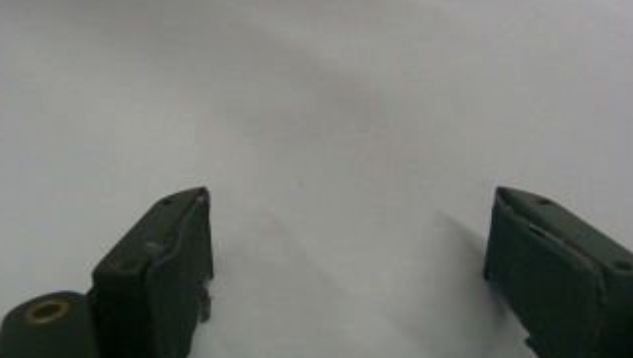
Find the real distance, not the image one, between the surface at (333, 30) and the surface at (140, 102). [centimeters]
6.9cm
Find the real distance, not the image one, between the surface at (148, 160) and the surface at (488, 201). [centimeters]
9.6cm
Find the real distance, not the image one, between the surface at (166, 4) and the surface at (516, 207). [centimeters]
13.8cm
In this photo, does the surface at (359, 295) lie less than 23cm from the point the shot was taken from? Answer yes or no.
Yes
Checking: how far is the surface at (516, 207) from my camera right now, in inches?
3.3in
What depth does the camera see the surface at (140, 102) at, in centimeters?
13.5cm
